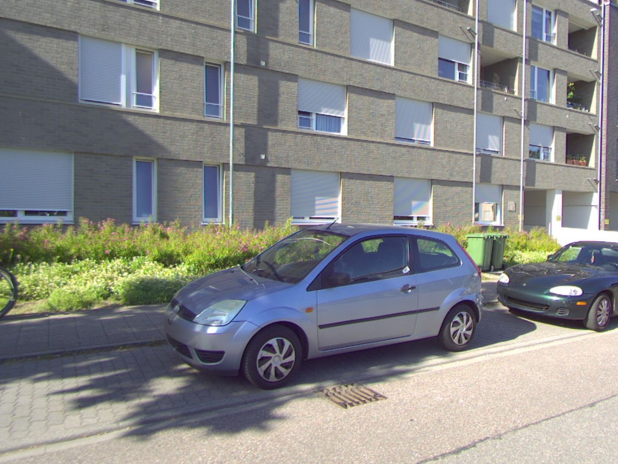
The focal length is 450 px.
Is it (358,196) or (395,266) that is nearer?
(395,266)

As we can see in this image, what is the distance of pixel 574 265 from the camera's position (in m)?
7.29

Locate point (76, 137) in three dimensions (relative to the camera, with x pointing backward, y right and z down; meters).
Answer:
(-12.39, -6.23, -2.43)

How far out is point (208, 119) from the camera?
1405cm

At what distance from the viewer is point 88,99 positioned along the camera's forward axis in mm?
12700

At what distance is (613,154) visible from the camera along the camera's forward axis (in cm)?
2545

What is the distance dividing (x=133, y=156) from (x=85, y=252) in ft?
13.6

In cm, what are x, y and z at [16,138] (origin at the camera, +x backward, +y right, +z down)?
(-1176, -738, -229)

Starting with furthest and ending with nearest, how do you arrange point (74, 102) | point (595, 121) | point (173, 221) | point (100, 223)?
point (595, 121) > point (173, 221) > point (74, 102) > point (100, 223)

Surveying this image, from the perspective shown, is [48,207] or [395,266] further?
[48,207]

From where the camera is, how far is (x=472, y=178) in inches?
787

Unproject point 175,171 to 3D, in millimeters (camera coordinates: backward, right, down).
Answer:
(-13723, -3996, -1727)

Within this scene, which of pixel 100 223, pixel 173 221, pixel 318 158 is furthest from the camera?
pixel 318 158

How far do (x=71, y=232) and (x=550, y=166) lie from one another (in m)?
21.8

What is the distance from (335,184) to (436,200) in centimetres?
506

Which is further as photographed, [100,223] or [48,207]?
[48,207]

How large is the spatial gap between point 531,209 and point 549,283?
2374 cm

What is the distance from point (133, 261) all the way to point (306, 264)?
676 cm

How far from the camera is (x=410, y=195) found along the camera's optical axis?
725 inches

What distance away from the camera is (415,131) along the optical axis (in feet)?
60.6

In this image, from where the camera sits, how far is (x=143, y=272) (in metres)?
8.43

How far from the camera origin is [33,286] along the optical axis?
7.86 m

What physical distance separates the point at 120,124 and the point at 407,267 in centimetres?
1065
